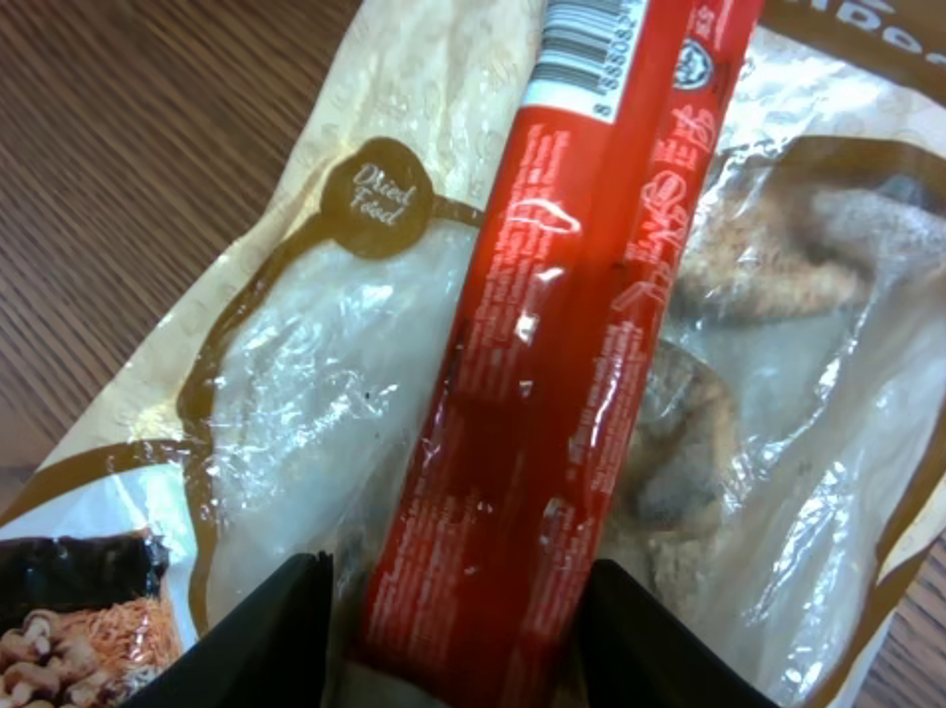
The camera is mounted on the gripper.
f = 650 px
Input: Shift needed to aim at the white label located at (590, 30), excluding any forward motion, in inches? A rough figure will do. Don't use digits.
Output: right one inch, then up three inches
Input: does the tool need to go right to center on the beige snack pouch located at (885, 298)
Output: yes
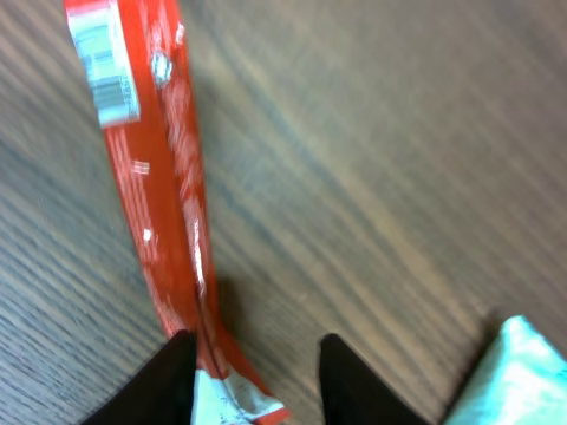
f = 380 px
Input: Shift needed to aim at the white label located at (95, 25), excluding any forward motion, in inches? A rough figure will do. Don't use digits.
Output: left two inches, then up three inches
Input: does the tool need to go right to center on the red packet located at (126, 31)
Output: no
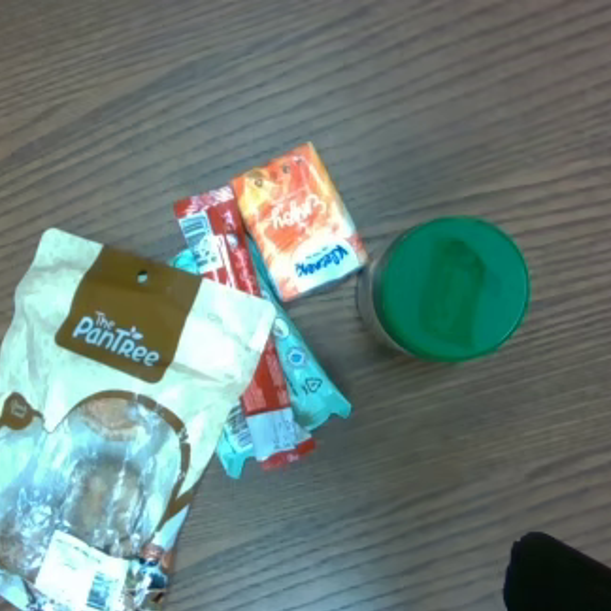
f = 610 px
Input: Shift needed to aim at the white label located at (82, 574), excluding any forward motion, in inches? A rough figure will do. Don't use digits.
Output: left three inches, then down eight inches
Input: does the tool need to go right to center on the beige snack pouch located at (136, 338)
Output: no
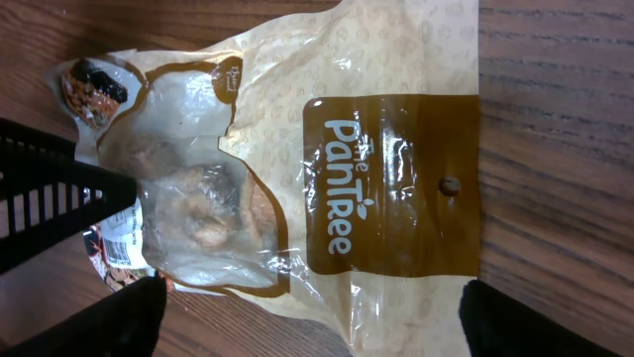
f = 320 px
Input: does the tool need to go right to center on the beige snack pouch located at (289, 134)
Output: no
